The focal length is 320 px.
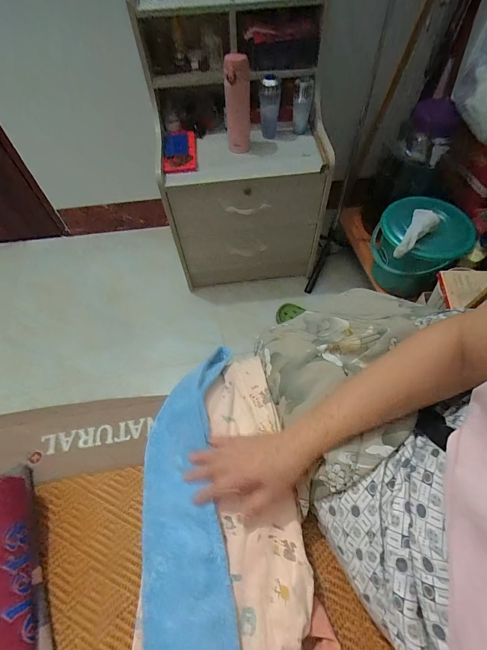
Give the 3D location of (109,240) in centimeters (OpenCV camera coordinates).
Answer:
(-59.7, -37.5, 145.1)

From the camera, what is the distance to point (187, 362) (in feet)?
3.917

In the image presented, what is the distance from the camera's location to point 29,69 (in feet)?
3.255

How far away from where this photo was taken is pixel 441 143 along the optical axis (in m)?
1.021

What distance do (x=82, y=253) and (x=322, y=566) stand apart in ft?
4.728

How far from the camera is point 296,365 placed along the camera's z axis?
48.5 cm

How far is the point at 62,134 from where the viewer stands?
3.883 feet

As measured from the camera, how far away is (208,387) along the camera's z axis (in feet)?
1.673

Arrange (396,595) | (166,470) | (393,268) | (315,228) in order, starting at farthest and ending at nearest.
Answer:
(315,228) → (393,268) → (166,470) → (396,595)

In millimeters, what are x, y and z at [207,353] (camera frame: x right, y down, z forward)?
(-136, 110, 1237)

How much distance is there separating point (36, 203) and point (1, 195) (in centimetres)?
13.0

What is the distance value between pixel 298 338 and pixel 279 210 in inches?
24.68

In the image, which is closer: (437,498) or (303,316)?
(437,498)

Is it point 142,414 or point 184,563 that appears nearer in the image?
point 184,563

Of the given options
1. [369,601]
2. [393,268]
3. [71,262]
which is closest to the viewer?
[369,601]

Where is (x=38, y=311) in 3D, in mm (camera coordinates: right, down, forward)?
(-830, -56, 1322)

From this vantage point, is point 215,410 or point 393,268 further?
point 393,268

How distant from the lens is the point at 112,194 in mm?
1390

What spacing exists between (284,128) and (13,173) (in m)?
1.037

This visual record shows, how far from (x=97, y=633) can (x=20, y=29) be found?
4.435 feet

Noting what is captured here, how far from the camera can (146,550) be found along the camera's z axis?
1.289 ft

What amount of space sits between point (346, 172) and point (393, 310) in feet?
2.630

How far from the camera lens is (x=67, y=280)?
136.3 centimetres
